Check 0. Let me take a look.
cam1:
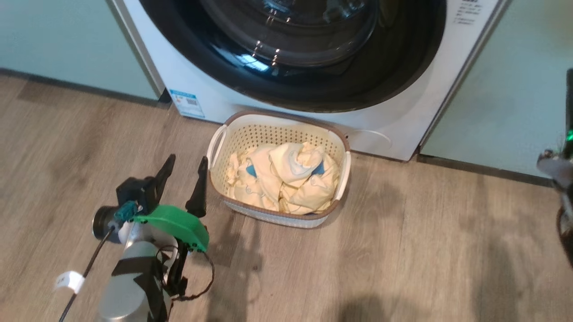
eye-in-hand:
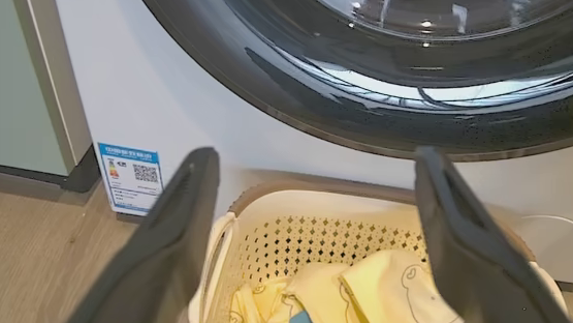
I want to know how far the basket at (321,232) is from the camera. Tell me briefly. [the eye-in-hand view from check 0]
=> About 52.9 cm.
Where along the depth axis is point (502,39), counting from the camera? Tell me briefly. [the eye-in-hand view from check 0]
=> Somewhere near 34.8 cm.
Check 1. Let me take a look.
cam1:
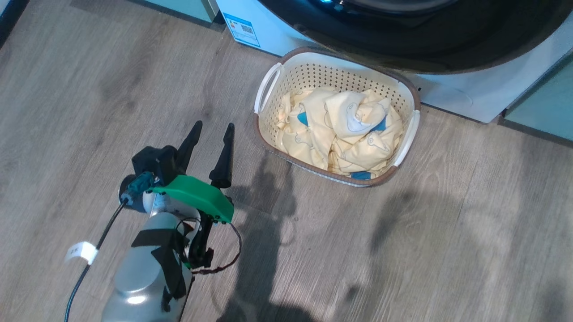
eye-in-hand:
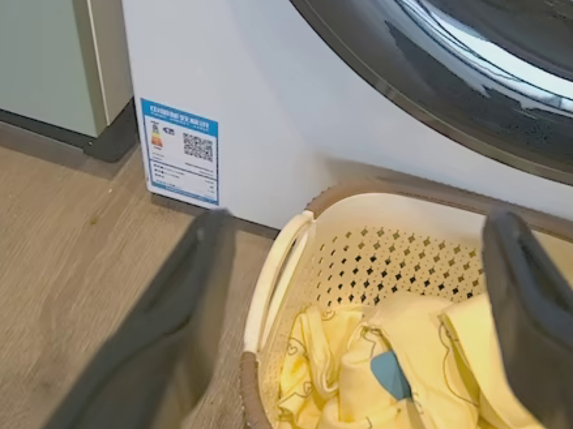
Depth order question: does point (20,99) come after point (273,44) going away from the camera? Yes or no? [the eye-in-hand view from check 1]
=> Yes.
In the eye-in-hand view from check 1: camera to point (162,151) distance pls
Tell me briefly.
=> 55.4 cm from the camera.
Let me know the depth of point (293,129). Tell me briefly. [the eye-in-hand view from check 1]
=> About 47.6 cm from the camera.
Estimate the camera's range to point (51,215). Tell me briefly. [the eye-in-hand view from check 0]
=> 66.4 cm from the camera.
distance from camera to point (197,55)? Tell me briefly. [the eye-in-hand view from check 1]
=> Point (197,55) sits about 45.1 cm away.
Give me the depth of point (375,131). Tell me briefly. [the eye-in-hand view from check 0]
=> 40.2 cm or so.
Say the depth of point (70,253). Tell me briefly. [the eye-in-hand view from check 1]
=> That's 60.3 cm.
